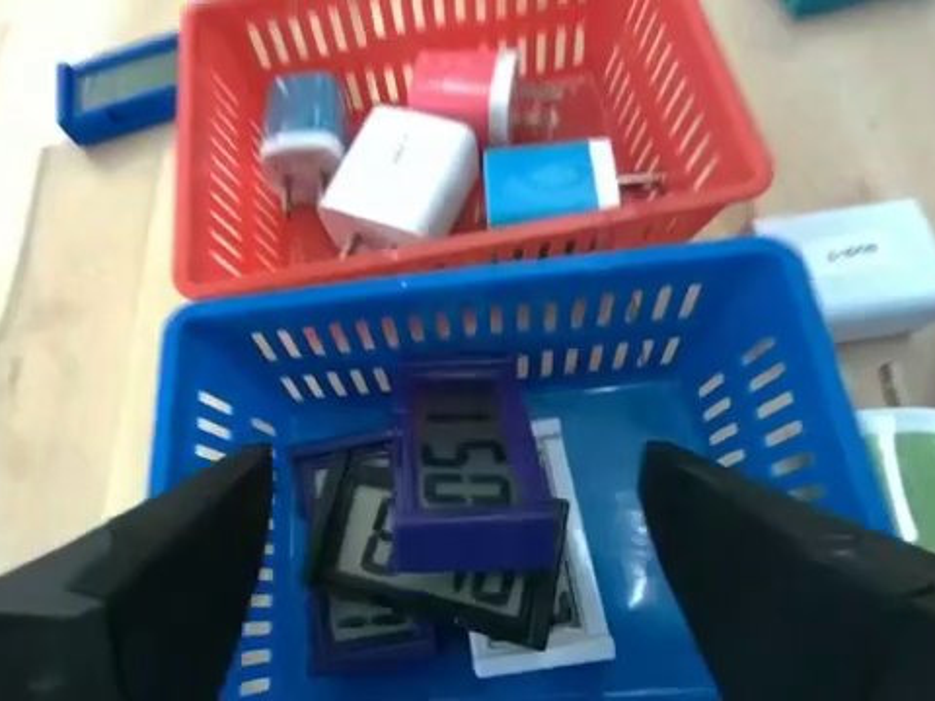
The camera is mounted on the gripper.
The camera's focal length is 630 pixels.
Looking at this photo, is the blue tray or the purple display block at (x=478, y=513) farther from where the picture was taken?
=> The blue tray.
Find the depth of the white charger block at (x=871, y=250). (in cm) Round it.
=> 17 centimetres.
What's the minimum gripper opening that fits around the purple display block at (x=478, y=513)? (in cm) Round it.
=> 3 centimetres.
